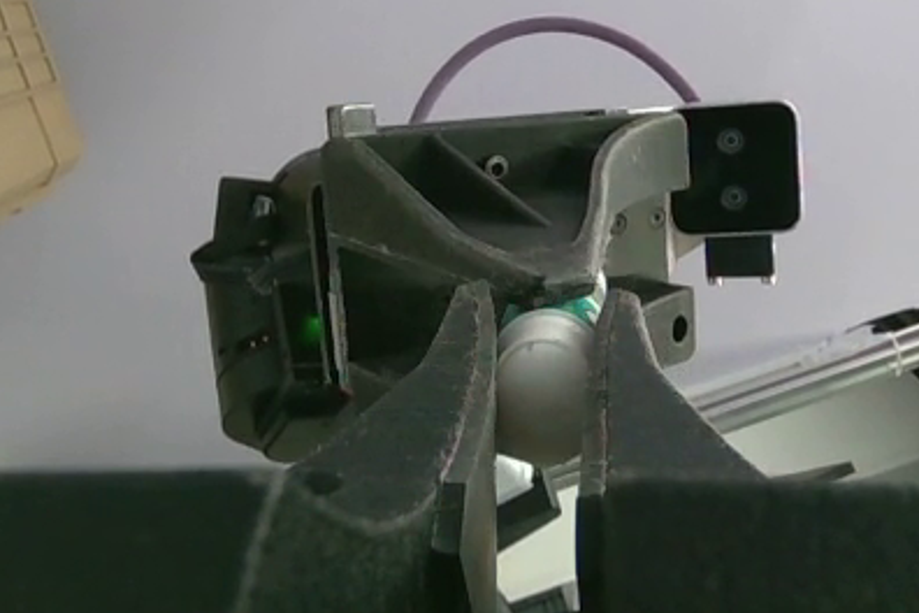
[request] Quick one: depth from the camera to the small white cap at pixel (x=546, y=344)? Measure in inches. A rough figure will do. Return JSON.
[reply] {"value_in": 5}
